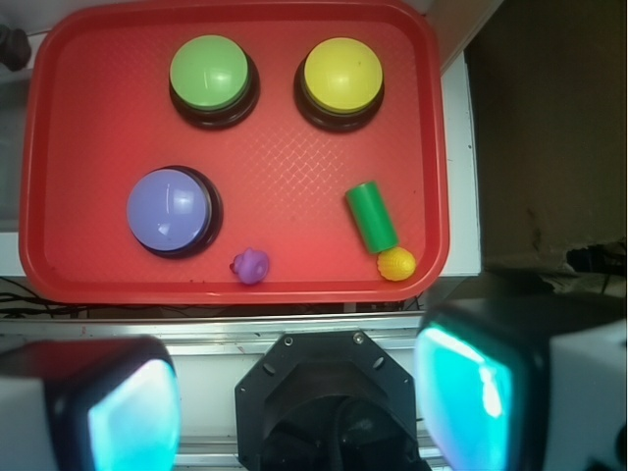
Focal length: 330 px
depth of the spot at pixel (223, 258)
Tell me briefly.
12.8 inches or so.

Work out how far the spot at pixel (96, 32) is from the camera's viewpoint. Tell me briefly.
About 13.5 inches from the camera.

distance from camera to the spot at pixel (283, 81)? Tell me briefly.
Around 13.4 inches.

